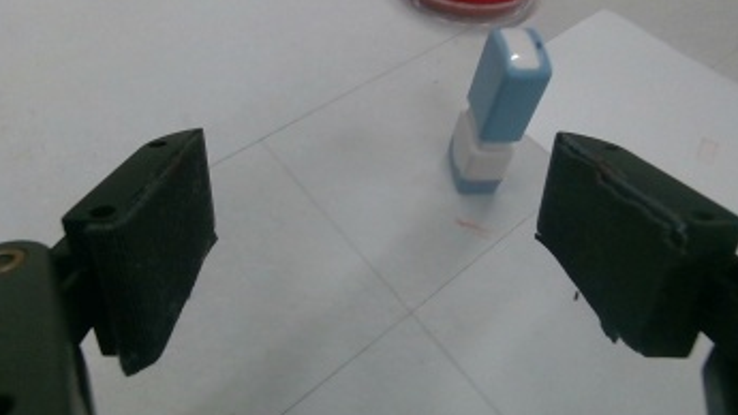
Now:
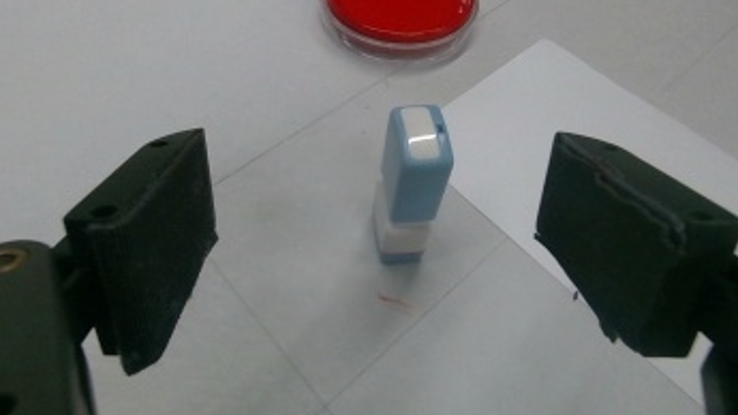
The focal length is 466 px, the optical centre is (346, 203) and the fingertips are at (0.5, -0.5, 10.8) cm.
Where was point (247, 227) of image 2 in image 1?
[328, 157]
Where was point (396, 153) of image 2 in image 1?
[495, 70]
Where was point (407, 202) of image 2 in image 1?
[500, 117]
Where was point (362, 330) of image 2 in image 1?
[442, 249]
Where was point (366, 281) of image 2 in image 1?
[444, 207]
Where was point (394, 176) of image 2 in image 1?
[490, 93]
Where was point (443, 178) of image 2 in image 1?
[539, 92]
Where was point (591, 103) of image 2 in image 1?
[652, 69]
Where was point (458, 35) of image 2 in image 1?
[524, 0]
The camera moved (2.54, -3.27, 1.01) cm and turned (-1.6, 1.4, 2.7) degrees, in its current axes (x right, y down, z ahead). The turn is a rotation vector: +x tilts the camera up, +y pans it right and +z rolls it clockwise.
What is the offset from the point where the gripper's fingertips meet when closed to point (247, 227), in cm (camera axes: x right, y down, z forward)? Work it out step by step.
Same point in image 1: (328, 157)
Lens distortion: small
With the camera's turn undone = (328, 157) rotated by (1.6, -1.4, -2.7) degrees = (314, 145)
Parallax in y = 145 - 227 = -82 px
Pixels from centre = 145 - 203 = -58 px
Depth = (focal length * move down - pixels from centre * move ahead) / parallax = (466 * (-3.27) - (-58) * 1.01) / (-82) = (-1523.82 - (-58.58)) / (-82) = -1465.24 / (-82) = 17.9 cm
Right of the camera = (x - centre x) * depth / focal length = (247 - 346) * 17.9 / 466 = -3.8 cm
Down from the camera = (y - centre y) * depth / focal length = (227 - 203) * 17.9 / 466 = 0.9 cm
Offset = (right, down, depth) - fingertips = (-3.8, 0.9, 17.9) - (0.5, -0.5, 10.8) = (-4.3, 1.4, 7.1) cm
Between the fingers? no
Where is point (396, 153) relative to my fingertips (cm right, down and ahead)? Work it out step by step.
Same point in image 1: (495, 70)
Lens distortion: small
With the camera's turn undone = (495, 70) rotated by (1.6, -1.4, -2.7) degrees = (477, 50)
Parallax in y = 50 - 153 = -103 px
Pixels from centre = 50 - 203 = -153 px
Depth = (focal length * move down - pixels from centre * move ahead) / parallax = (466 * (-3.27) - (-153) * 1.01) / (-103) = (-1523.82 - (-154.53)) / (-103) = -1369.29 / (-103) = 13.3 cm
Right of the camera = (x - centre x) * depth / focal length = (396 - 346) * 13.3 / 466 = 1.4 cm
Down from the camera = (y - centre y) * depth / focal length = (153 - 203) * 13.3 / 466 = -1.4 cm
Offset = (right, down, depth) - fingertips = (1.4, -1.4, 13.3) - (0.5, -0.5, 10.8) = (0.9, -0.9, 2.5) cm
Between the fingers? no
